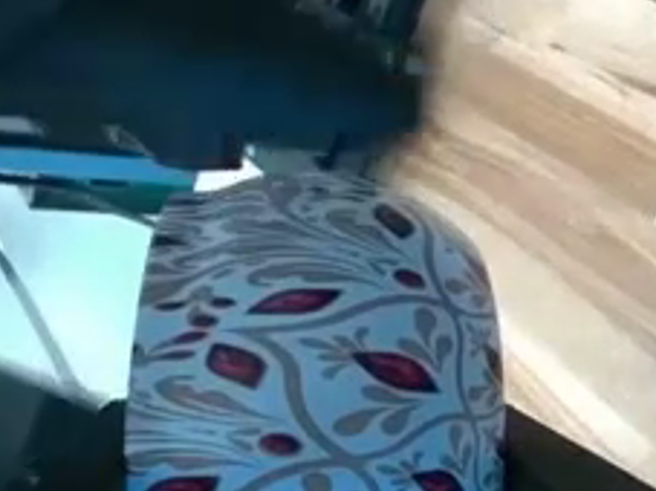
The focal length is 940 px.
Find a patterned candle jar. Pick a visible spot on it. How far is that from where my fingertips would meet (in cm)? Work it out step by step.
Where the fingertips would meet: at (330, 456), depth ≈ 11.0 cm
Patterned candle jar: at (316, 408), depth ≈ 8.6 cm
Forward = object depth - fingertip depth = 8.6 - 11.0 = -2.4 cm
Right of the fingertips ≈ -0.3 cm
Down from the fingertips ≈ -0.8 cm
Total distance = √(forward² + right² + down²) = √((-2.4)² + (-0.3)² + (-0.8)²) = 2.5 cm
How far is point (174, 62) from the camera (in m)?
0.094
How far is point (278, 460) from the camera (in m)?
0.085
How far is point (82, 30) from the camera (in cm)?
9.2
